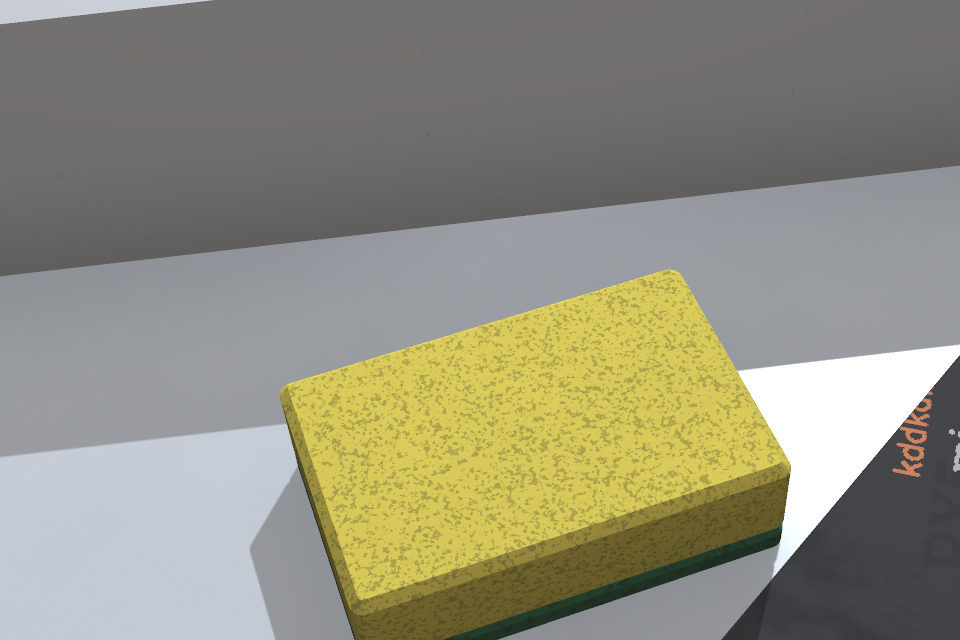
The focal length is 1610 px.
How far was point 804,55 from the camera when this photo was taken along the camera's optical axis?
0.363 m

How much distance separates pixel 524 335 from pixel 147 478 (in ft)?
0.292

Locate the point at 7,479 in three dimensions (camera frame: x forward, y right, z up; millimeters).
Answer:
(352, -103, -35)

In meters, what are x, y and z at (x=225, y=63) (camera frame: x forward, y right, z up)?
(0.348, -0.055, 0.056)

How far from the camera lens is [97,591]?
33.2 centimetres

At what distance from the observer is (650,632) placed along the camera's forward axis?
1.041ft

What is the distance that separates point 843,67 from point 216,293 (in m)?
0.155

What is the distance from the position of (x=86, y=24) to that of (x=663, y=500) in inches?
6.11

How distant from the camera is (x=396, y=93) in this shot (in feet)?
1.179

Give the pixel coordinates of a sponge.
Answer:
(536, 465)

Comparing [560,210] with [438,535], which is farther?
[560,210]

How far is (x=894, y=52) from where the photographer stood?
36.5 centimetres

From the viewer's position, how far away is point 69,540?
340 mm

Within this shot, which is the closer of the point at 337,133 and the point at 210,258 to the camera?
the point at 337,133

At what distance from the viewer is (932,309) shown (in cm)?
36.6

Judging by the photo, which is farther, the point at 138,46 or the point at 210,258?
the point at 210,258

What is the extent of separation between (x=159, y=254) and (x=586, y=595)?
0.142 metres

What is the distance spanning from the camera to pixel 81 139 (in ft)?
1.183
